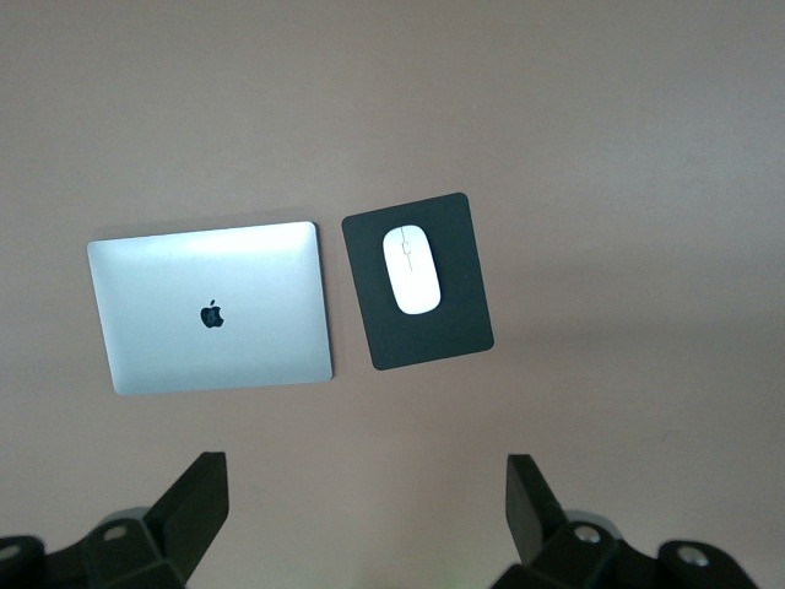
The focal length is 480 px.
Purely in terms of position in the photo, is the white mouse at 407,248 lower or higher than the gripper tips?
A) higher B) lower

A

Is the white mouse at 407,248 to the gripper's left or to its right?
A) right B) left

A

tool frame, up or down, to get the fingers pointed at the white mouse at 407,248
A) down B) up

B

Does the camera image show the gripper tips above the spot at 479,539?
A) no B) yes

B

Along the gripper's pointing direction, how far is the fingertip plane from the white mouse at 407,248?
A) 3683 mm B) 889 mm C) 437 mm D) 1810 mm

C

